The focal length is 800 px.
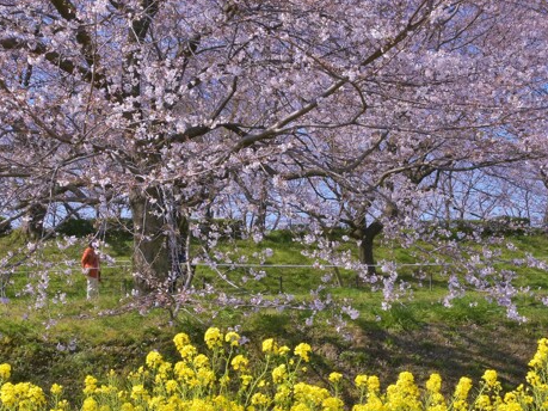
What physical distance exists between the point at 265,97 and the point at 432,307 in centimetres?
343

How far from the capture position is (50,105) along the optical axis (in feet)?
20.8

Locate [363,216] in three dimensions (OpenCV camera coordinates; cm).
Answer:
(104, 14, 935)

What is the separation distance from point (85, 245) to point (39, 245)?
1.25 metres

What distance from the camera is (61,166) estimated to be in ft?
22.0

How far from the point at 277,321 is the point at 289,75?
2.72 metres

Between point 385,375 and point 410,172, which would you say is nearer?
point 385,375

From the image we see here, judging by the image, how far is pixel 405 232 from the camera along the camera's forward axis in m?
8.21

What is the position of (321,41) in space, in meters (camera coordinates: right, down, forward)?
(0.43, -1.47, 7.26)

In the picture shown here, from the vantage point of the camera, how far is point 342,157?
8.14 meters

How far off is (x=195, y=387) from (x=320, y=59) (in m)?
2.92

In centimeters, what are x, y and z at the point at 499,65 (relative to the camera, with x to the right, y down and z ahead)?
(246, -152, 880)

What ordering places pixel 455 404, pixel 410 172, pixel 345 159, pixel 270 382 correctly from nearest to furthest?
1. pixel 455 404
2. pixel 270 382
3. pixel 345 159
4. pixel 410 172

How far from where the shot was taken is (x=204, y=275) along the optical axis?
9.00 metres

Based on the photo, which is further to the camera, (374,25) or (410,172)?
(410,172)

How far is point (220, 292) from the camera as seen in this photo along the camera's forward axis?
7651 mm

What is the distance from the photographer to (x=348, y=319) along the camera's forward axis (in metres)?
8.59

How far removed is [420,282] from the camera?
47.6ft

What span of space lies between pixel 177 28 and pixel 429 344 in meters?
4.13

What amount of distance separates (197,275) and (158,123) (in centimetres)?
261

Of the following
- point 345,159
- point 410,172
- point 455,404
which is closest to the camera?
point 455,404

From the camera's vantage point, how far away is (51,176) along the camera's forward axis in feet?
22.6
